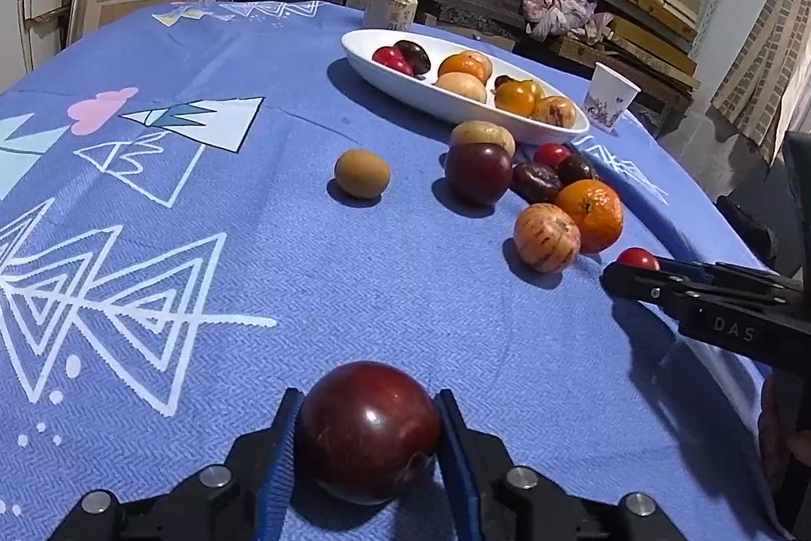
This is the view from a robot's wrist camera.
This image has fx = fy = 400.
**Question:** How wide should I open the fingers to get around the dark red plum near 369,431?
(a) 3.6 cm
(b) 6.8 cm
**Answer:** (a) 3.6 cm

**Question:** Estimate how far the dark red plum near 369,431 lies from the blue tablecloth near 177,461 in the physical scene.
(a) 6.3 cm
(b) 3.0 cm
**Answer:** (a) 6.3 cm

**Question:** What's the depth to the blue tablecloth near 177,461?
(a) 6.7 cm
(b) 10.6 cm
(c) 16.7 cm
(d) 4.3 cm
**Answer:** (b) 10.6 cm

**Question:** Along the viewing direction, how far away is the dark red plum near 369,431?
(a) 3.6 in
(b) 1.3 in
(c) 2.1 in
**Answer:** (a) 3.6 in

